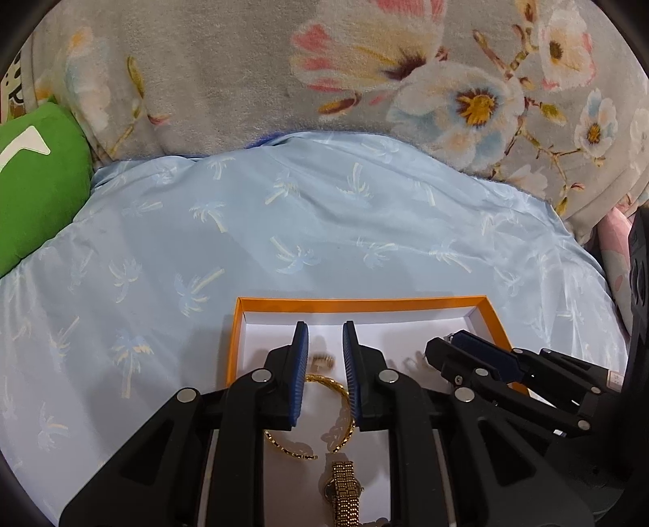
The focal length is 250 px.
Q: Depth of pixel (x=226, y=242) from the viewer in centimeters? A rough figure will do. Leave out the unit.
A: 22
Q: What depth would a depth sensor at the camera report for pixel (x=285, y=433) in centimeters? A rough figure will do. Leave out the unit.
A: 12
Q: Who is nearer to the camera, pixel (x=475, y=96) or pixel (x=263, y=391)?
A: pixel (x=263, y=391)
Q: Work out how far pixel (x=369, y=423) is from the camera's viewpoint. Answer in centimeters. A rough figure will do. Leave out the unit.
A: 7
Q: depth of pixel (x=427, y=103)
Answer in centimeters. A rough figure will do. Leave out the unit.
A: 27
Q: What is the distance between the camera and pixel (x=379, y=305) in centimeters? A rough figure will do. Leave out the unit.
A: 18
